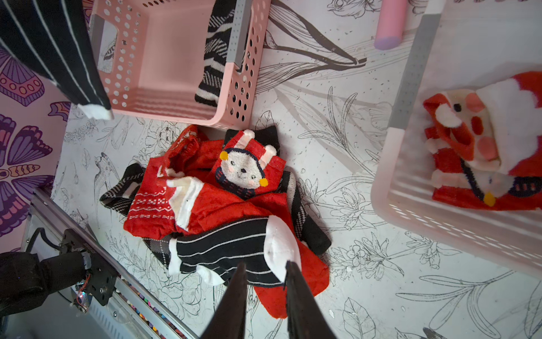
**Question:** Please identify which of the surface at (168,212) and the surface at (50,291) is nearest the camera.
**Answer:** The surface at (168,212).

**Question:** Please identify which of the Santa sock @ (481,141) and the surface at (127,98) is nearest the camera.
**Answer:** The Santa sock @ (481,141).

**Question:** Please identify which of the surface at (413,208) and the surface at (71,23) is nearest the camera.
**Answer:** The surface at (71,23).

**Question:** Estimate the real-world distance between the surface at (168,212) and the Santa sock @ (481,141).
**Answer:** 36.3 centimetres.

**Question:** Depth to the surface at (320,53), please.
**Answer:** 25.0 centimetres.

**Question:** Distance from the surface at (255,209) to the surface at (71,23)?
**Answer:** 21.7 centimetres.

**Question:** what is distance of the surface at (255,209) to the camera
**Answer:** 22.0 centimetres.

